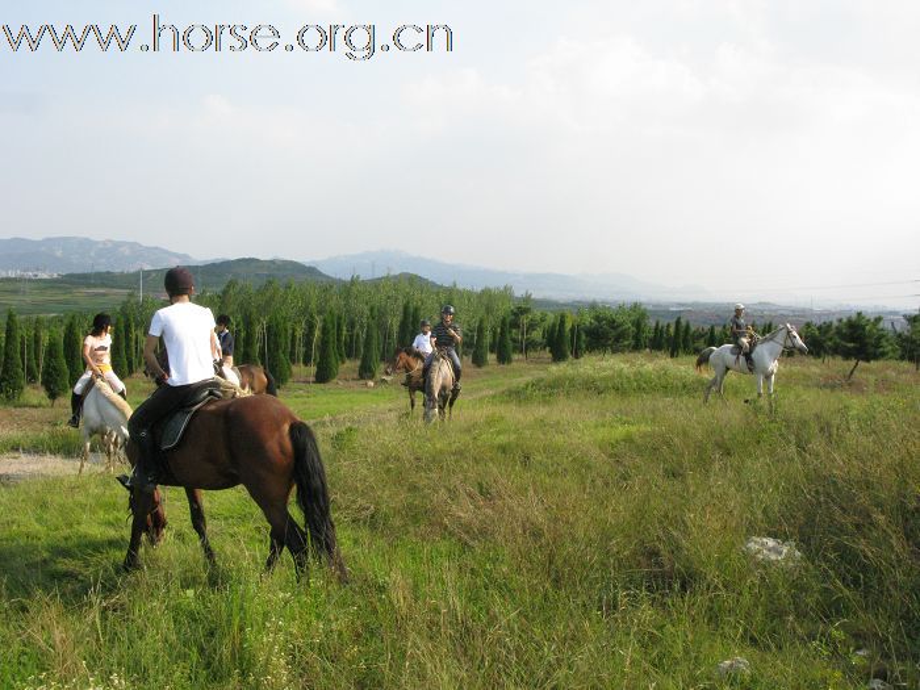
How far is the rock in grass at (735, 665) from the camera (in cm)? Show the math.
Edge pixels: (717, 666), (749, 665)
Real size ~ 17.7 cm
Size in pixels = sqrt((749 - 717)**2 + (666 - 665)**2) = 32 px
Focal length ~ 650 px
Distance from the camera = focal length * real size / size in pixels = 650 * 17.7 / 32 = 359.5 cm
